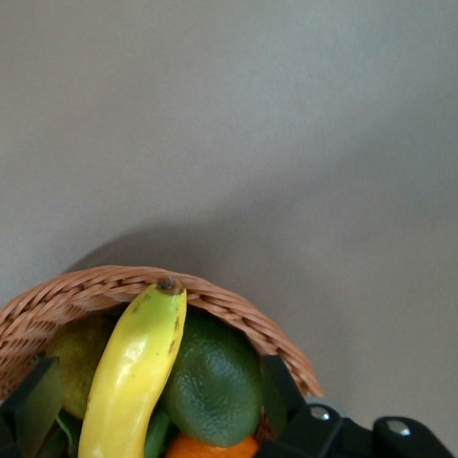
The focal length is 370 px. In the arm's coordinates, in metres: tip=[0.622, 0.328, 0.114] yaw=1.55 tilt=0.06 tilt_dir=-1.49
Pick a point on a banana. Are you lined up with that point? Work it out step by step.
Banana: pixel (141, 348)
Spot straight below the gripper: (165, 346)
Error right in the picture ~ -0.012 m
Error up in the picture ~ -0.001 m
Picture right, in the arm's axes = (cos(yaw), sin(yaw)) = (cos(1.55), sin(1.55)) = (0.021, 1.000)
Picture up, in the arm's axes = (-sin(yaw), cos(yaw)) = (-1.000, 0.021)
Move = error right * picture right + error up * picture up = -0.012 * (0.021, 1.000) + (-0.001) * (-1.000, 0.021) = (0.001, -0.012) m
New position = tip + move = (0.622, 0.328) + (0.001, -0.012) = (0.623, 0.316) m
Length of the move = sqrt(0.001**2 + (-0.012)**2) = 0.012 m
Lined up (within 0.02 m)? 0.012 < 0.02, so yes
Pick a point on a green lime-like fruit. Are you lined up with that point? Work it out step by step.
Green lime-like fruit: pixel (212, 395)
Spot straight below the gripper: (165, 346)
Error right in the picture ~ 0.024 m
Error up in the picture ~ -0.039 m
Picture right, in the arm's axes = (cos(yaw), sin(yaw)) = (cos(1.55), sin(1.55)) = (0.021, 1.000)
Picture up, in the arm's axes = (-sin(yaw), cos(yaw)) = (-1.000, 0.021)
Move = error right * picture right + error up * picture up = 0.024 * (0.021, 1.000) + (-0.039) * (-1.000, 0.021) = (0.040, 0.023) m
New position = tip + move = (0.622, 0.328) + (0.040, 0.023) = (0.662, 0.351) m
Length of the move = sqrt(0.040**2 + 0.023**2) = 0.046 m
Lined up (within 0.02 m)? 0.046 >= 0.02, so no
